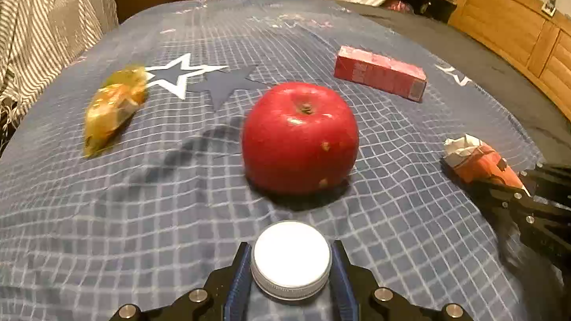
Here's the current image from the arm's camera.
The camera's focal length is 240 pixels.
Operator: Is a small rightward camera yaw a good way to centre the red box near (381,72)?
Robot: Yes.
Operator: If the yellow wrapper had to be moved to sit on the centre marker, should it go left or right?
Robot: Right.
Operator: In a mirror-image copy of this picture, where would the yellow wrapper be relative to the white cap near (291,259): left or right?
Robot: Right.
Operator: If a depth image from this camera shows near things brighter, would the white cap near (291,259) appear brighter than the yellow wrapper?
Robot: Yes.
